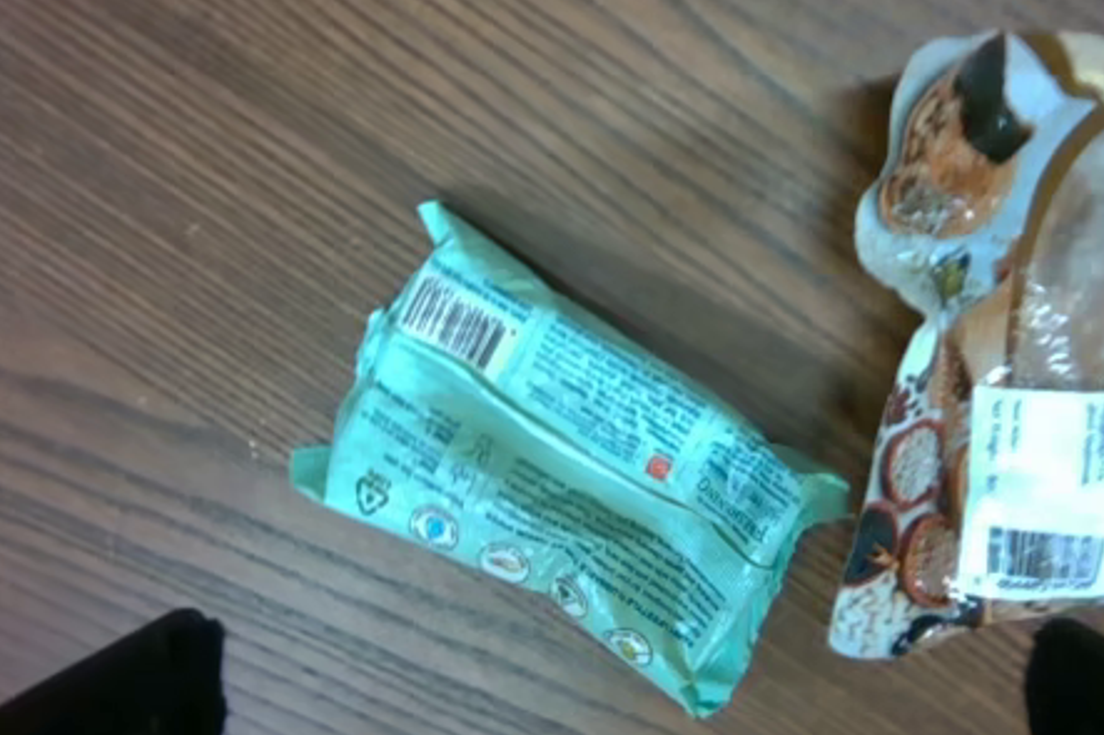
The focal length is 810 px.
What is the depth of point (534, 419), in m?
0.196
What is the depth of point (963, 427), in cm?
17.7
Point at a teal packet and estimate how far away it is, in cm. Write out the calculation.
Position in the image: (534, 452)
Edge pixels: (362, 342), (770, 596)
Size in pixels = √((770 - 362)² + (596 - 342)²) = 481 px
True size ≈ 11.9 cm
Distance from the camera = focal length × true size / size in pixels = 810 × 11.9 / 481 = 20.0 cm
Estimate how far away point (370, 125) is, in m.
0.207
